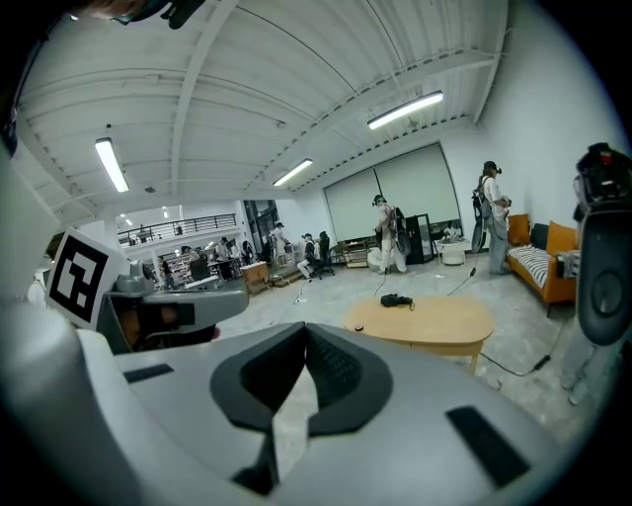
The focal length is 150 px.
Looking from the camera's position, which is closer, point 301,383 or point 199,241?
point 301,383

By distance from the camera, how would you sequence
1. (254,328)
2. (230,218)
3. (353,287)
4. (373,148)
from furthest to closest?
1. (230,218)
2. (373,148)
3. (353,287)
4. (254,328)

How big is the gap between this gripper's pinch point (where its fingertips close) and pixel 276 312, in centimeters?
247.7

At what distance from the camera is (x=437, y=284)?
176.6 cm

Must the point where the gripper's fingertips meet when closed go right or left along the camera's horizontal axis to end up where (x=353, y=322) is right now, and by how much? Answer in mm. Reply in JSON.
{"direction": "right", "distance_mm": 311}

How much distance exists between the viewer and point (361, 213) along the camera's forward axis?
4.024 meters

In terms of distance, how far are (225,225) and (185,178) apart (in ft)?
18.784

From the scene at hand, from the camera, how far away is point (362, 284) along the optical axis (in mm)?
2677

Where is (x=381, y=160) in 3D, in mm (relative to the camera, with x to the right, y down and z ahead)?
(1801, -2265, 3143)

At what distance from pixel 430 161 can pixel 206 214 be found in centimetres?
914.4

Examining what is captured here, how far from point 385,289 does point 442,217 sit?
2358mm

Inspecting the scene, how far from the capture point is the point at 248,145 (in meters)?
2.068

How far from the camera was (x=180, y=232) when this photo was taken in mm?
5974

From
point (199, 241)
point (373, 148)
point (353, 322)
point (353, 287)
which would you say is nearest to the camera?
point (353, 322)

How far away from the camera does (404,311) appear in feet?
2.894

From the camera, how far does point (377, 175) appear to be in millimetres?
3475

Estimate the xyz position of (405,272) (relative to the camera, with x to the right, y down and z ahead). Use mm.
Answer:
(1889, 400, 2612)

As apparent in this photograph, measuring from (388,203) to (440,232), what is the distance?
1.477m

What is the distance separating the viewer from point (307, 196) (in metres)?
4.818

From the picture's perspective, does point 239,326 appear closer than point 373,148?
Yes

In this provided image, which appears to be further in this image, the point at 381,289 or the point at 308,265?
the point at 308,265

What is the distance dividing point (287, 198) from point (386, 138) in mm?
3376

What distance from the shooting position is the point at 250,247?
744.0 centimetres

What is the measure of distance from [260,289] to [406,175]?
4.662 meters

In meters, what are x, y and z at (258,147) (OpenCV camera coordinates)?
(-0.881, -1.811, 2.210)

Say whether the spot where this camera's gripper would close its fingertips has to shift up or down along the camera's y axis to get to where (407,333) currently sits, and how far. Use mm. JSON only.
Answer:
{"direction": "down", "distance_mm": 404}

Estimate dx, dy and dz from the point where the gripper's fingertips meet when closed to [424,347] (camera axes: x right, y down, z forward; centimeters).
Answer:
(59.8, 43.8, 46.8)
